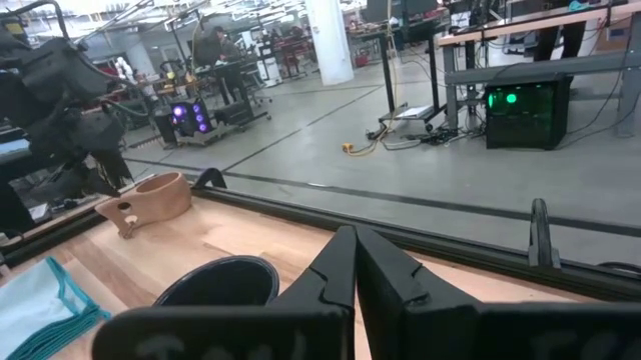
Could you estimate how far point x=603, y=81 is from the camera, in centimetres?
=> 268.1cm
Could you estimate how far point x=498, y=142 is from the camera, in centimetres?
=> 255.6cm
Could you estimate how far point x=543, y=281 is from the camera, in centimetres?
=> 29.1cm
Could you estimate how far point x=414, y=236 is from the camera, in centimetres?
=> 38.1cm
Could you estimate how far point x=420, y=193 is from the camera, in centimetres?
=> 221.8cm
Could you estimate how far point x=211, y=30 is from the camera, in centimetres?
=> 482.4cm
